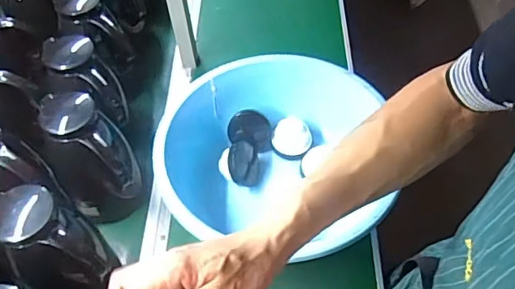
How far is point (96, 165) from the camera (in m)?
0.714
